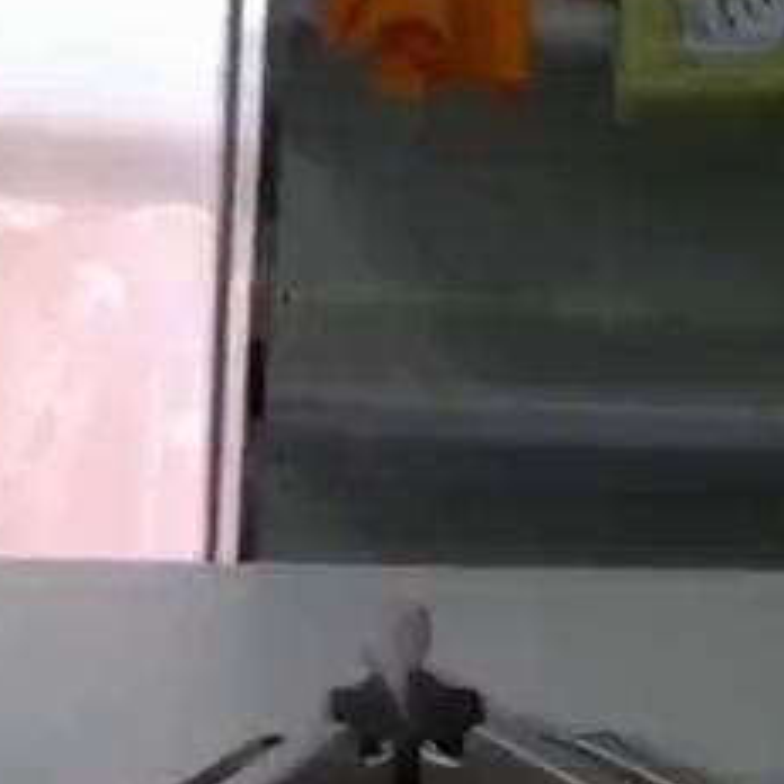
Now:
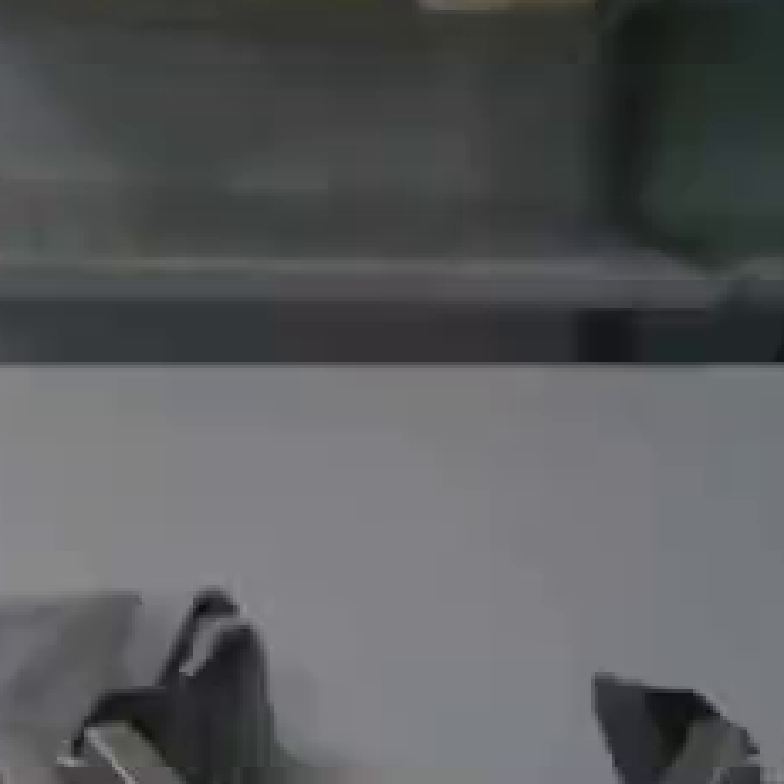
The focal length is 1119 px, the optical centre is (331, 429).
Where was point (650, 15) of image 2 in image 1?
out of view
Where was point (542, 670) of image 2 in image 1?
out of view
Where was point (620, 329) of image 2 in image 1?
out of view
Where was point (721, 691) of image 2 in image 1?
out of view
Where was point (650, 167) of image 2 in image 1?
out of view
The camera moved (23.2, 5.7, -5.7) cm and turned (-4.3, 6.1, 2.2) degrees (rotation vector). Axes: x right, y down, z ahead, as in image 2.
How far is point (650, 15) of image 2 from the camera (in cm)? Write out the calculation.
Same point in image 1: out of view, so can't triangulate
Estimated depth ≈ 146.3 cm
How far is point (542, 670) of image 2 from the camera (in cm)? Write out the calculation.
Same point in image 1: out of view, so can't triangulate
Estimated depth ≈ 34.8 cm
